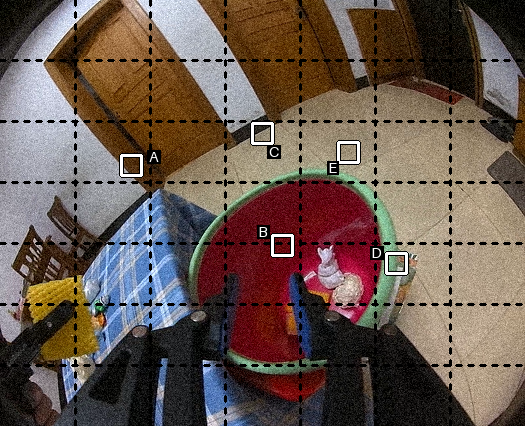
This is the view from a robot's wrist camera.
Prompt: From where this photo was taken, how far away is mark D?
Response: roughly 0.4 ft

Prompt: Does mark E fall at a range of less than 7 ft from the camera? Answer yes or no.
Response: yes

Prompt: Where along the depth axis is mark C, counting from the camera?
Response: roughly 5.3 ft

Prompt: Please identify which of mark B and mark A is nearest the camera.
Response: mark B

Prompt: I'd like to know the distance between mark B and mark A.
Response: roughly 5.9 ft

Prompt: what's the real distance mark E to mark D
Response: roughly 3.5 ft

